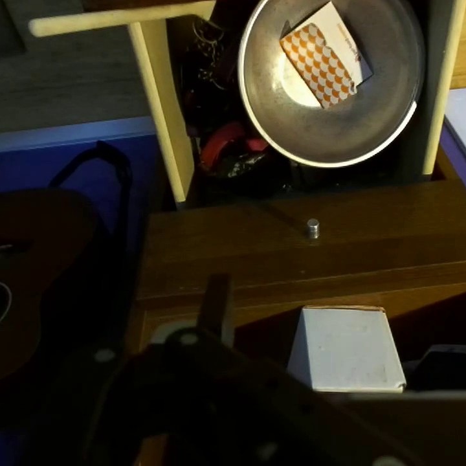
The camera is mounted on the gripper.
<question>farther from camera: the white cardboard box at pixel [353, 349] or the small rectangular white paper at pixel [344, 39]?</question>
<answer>the small rectangular white paper</answer>
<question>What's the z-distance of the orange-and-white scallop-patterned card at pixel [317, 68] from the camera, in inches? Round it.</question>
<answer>21 in</answer>
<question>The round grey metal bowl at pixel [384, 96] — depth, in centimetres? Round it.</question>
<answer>53 cm</answer>
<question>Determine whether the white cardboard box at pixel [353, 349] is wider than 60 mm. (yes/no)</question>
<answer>yes</answer>
